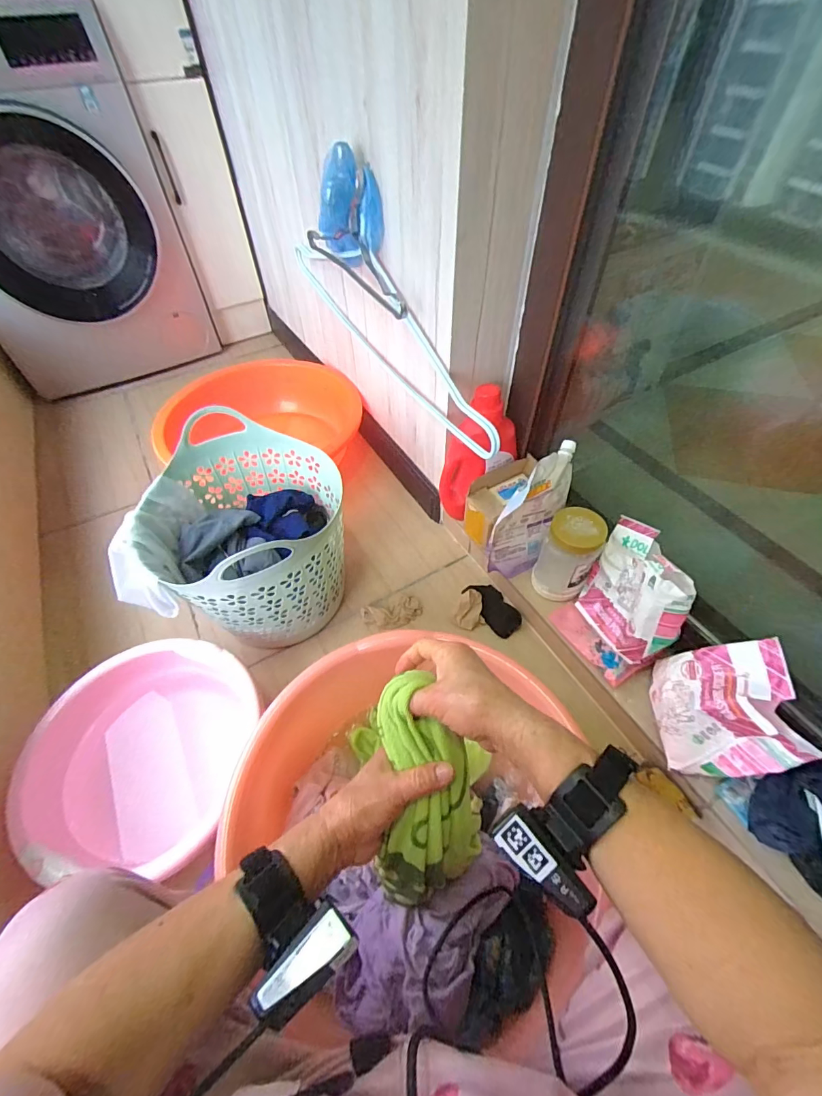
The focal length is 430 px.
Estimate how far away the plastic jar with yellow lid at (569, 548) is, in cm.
81.4
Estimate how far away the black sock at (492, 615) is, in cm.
89.0
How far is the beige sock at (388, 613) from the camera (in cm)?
91.1
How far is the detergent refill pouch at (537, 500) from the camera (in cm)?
81.6
